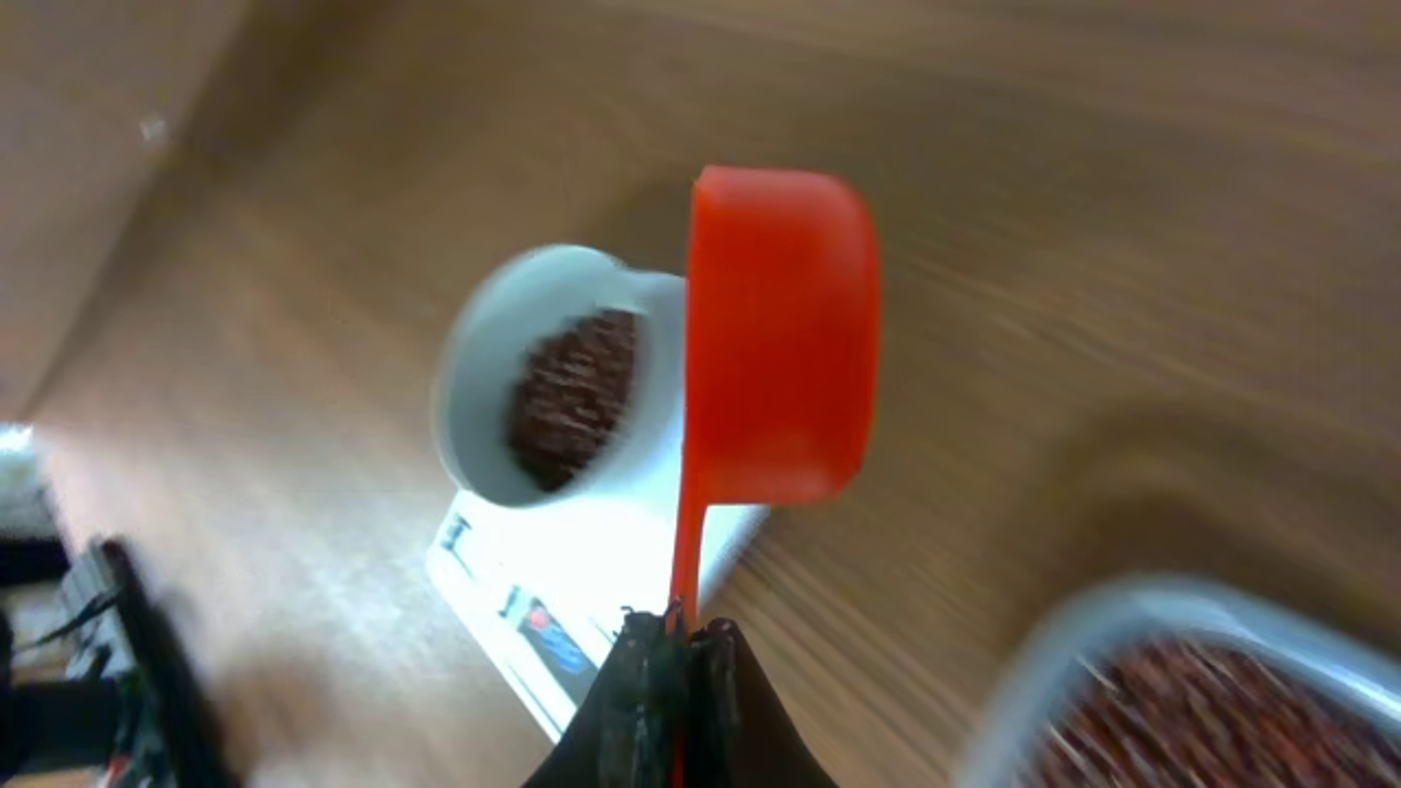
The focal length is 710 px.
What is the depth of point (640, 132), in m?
0.441
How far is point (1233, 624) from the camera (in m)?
0.177
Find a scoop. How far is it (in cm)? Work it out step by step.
Pixel: (784, 255)
Edges: (685, 394), (871, 404)
Span in pixels = sqrt((871 - 685)^2 + (404 - 394)^2) = 186 px
Physical span ≈ 3.0 cm
Distance = focal length * physical span / span in pixels = 710 * 3.0 / 186 = 11.5 cm
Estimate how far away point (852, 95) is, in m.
0.368
